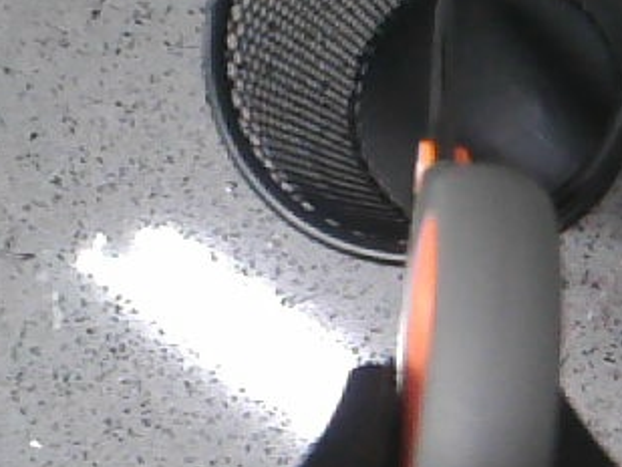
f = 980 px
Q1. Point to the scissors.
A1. (478, 369)

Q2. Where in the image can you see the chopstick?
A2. Not found

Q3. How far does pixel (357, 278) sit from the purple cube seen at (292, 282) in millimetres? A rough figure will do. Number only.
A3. Not in the image

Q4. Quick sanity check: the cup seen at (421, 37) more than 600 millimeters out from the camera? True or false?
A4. False

